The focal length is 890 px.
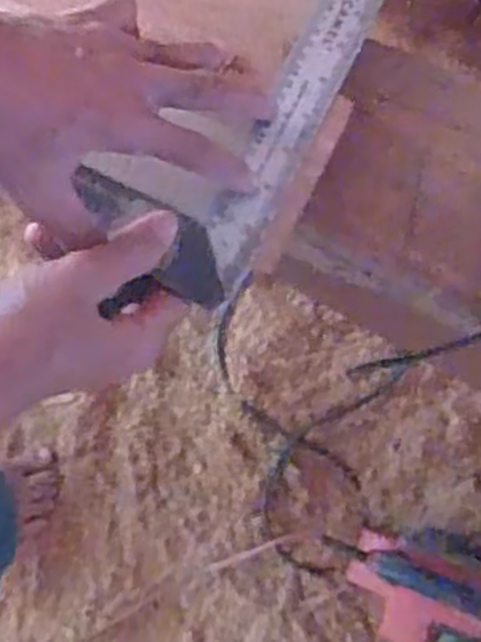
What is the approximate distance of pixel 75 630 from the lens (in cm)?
118.5

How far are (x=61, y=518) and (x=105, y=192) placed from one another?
816 mm

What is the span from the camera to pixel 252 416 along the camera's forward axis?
123.2cm

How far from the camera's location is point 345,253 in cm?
56.9

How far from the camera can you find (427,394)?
1.24 m

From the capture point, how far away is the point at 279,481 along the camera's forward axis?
123.4 centimetres

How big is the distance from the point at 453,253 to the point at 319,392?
2.303 ft

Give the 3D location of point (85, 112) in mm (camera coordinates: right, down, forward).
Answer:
(-73, -99, 412)

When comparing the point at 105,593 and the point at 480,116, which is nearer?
the point at 480,116

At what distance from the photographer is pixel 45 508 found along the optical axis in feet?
3.97

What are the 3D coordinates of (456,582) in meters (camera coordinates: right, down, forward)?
(0.265, 0.319, 1.140)

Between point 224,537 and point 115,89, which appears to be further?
point 224,537

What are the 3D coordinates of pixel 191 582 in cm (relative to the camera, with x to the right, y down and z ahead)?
(-6.6, 34.2, 121.6)

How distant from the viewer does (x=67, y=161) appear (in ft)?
1.39

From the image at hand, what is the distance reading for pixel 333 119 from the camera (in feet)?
1.63

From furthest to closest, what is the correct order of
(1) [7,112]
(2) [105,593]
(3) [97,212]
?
(2) [105,593]
(3) [97,212]
(1) [7,112]

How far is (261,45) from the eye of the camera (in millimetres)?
536

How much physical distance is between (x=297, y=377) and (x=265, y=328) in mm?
81

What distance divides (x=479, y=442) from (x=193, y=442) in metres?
0.39

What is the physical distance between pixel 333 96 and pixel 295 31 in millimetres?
66

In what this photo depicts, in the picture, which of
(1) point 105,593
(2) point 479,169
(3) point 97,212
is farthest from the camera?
(1) point 105,593

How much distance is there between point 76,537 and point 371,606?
39.6 cm
